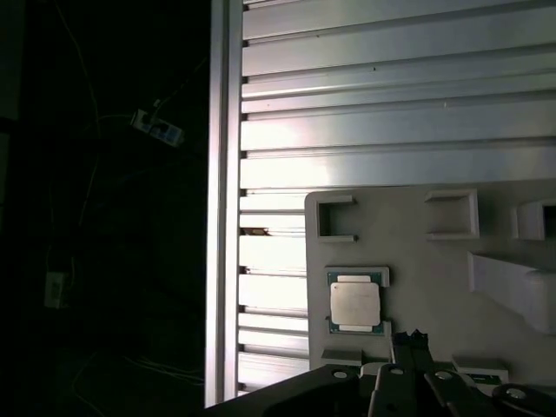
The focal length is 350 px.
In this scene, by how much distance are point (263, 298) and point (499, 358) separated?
203mm

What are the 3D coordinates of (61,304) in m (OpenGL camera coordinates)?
(-0.992, -0.412, -1.572)

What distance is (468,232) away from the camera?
256mm

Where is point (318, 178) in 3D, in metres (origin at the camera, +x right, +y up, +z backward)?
(0.040, 0.035, -0.328)

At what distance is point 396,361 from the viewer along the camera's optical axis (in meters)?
0.122

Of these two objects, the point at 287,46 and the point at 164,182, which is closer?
the point at 287,46

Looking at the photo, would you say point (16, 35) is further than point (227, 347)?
Yes

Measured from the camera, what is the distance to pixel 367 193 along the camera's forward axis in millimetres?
304

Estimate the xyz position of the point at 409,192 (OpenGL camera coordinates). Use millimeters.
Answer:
(114, 19, -295)

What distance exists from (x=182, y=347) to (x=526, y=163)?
135.4cm

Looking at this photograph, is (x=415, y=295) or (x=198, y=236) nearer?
(x=415, y=295)

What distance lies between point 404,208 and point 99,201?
1.519 meters

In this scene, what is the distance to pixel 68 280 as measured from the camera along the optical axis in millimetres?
1569

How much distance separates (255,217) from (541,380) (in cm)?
26.7

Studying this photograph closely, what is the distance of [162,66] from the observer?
1.435m

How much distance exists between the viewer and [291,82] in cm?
33.9

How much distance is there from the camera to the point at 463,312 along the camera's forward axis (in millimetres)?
277

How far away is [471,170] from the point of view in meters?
0.287

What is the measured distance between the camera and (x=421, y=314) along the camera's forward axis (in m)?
0.286

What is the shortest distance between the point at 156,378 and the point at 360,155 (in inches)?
55.62

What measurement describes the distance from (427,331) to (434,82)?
0.701 feet
